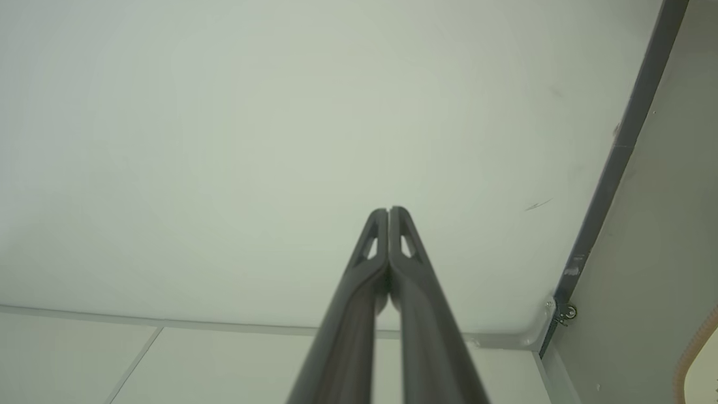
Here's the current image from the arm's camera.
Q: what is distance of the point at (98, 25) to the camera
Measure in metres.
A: 0.671 m
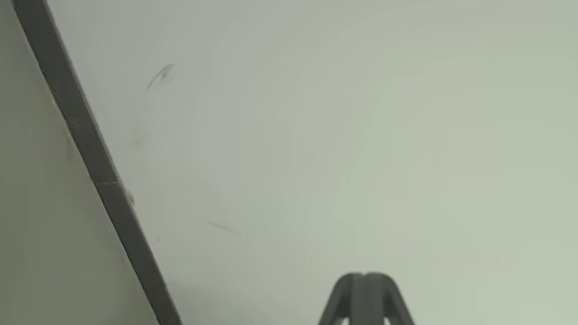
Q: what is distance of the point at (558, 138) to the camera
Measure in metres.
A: 0.431 m
